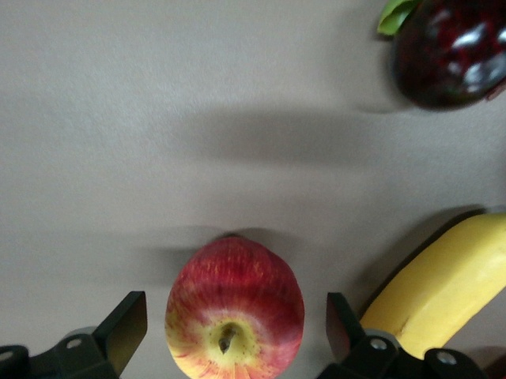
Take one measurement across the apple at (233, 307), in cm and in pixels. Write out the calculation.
Physical size ≈ 6.7 cm
Opposite edges: (167, 307), (303, 307)
Size in the image = 303 − 167 = 136 px
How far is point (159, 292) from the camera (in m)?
0.204
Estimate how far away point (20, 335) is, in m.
0.210
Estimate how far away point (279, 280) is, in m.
0.148
